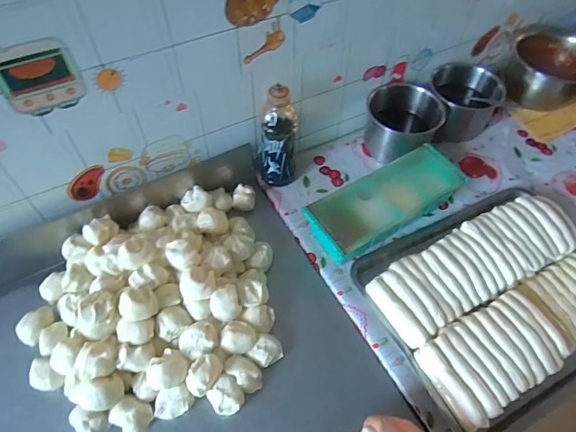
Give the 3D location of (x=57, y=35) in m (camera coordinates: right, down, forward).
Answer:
(-0.277, -0.218, 0.502)

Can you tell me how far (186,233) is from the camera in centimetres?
70.7

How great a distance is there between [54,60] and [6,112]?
94 mm

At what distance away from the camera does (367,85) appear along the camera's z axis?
2.816ft

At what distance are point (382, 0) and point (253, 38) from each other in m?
0.25

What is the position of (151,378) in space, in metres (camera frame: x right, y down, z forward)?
(-0.196, 0.235, 0.601)

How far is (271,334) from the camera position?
0.66 metres

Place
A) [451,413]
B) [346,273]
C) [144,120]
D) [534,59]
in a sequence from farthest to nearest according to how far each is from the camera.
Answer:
[534,59] → [346,273] → [144,120] → [451,413]

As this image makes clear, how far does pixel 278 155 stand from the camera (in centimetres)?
77.8

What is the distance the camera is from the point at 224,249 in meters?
0.70

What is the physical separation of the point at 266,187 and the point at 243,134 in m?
0.12

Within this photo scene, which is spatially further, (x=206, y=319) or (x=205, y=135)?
(x=205, y=135)

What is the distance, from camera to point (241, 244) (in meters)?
0.71

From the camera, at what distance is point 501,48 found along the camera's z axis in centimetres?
99.8

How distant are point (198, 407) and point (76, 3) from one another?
56.0 cm

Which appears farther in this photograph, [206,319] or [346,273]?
[346,273]

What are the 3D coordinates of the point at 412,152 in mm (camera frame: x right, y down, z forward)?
(247, -126, 827)

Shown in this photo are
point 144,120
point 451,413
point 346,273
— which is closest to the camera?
point 451,413

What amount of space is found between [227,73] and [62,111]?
0.25m

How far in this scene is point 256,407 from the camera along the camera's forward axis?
0.61 metres

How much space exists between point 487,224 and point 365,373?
34.3 centimetres

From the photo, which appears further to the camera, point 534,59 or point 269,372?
point 534,59

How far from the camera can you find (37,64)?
0.52 metres
